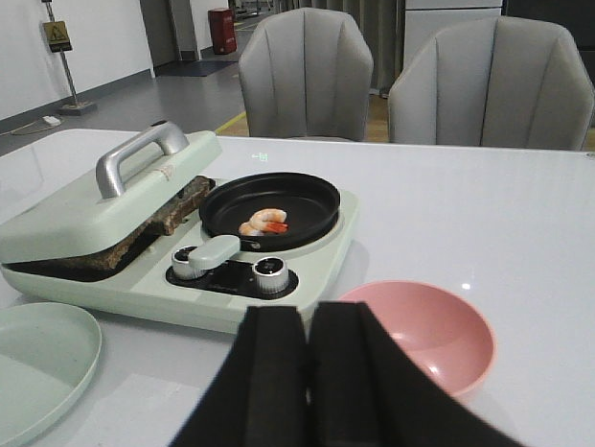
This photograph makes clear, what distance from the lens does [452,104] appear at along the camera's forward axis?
1262 mm

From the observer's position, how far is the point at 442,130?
1289 mm

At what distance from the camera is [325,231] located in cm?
50.3

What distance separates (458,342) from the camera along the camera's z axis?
394 millimetres

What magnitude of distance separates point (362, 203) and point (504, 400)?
36.2 centimetres

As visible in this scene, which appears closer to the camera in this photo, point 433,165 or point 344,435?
point 344,435

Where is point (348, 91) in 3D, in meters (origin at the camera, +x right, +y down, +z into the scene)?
(0.185, -0.479, 1.705)

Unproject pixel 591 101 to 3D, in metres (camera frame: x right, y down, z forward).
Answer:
(0.655, -0.272, 1.054)

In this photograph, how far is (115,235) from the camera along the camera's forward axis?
0.438 m

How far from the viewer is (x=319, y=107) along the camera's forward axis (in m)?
1.807

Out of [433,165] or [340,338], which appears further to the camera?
[433,165]

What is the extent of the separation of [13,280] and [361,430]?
1.707 feet

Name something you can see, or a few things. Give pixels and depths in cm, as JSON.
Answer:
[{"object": "curled orange-pink shrimp", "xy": [263, 221], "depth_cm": 52.6}]

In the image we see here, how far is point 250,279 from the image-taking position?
44.4 centimetres

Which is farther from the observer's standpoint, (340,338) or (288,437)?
(340,338)

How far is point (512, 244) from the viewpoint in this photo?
1.903ft

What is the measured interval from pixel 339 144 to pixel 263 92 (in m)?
0.912

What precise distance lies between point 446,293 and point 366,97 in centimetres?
137.7
